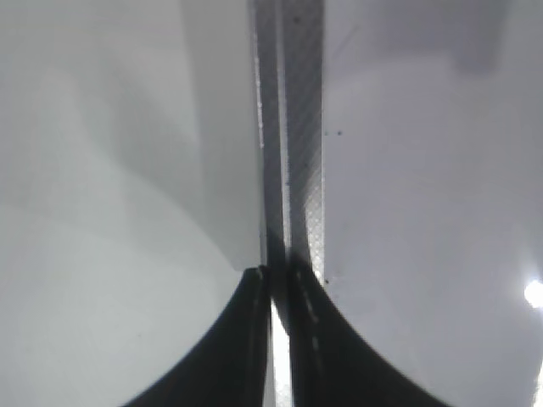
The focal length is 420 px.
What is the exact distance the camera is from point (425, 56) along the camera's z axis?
10.4 cm

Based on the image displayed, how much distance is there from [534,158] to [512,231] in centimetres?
2.3

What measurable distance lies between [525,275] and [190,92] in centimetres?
11.6

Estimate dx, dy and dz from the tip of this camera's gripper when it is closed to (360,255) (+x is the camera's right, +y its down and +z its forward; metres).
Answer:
(0.023, -0.016, 0.003)

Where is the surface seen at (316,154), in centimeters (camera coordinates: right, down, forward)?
(1.2, -0.9, 10.6)

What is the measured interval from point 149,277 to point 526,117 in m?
0.119

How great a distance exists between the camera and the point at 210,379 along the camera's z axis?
68 mm

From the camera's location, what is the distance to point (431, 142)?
4.38 inches

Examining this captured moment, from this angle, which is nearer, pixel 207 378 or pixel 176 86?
pixel 207 378

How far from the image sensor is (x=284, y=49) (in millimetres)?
97

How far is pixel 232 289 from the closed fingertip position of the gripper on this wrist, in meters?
0.022

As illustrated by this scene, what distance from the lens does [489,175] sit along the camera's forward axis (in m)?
0.117

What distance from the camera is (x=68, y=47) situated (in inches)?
4.09

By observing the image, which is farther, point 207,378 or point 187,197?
point 187,197

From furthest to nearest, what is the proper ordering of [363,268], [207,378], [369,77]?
[363,268] → [369,77] → [207,378]

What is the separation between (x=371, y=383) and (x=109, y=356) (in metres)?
0.106

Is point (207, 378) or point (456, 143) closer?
point (207, 378)

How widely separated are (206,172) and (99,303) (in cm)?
5.7

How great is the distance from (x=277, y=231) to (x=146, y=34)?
0.060m

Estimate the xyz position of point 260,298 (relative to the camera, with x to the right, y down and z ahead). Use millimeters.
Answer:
(-2, 25, 97)

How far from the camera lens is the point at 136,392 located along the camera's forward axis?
0.149 metres

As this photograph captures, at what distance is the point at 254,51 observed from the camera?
0.100m

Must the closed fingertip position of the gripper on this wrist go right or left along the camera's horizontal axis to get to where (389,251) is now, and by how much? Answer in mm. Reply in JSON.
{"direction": "right", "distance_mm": 32}

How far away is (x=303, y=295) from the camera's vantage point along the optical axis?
0.323ft

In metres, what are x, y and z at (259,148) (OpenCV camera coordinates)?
(-0.003, -0.011, 0.108)

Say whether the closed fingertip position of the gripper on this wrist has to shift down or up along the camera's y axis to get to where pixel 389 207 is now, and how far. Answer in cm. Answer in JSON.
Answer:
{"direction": "up", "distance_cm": 3.0}

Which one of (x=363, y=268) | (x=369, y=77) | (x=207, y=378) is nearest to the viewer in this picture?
(x=207, y=378)
